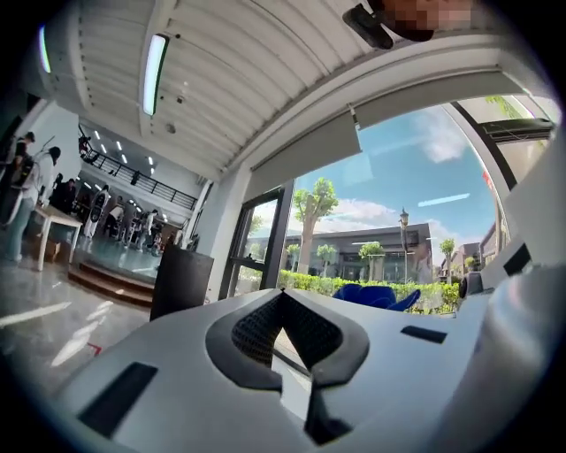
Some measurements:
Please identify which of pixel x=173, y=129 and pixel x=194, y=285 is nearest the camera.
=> pixel x=194, y=285
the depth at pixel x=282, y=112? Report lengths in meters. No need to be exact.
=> ~1.4 metres
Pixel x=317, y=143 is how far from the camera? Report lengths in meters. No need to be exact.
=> ~1.2 metres
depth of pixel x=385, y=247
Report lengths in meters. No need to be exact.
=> ~0.8 metres
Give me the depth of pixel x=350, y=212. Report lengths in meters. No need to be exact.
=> ~1.1 metres
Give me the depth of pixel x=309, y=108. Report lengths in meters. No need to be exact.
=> ~1.2 metres
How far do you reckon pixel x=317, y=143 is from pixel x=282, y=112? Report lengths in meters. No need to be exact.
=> ~0.7 metres
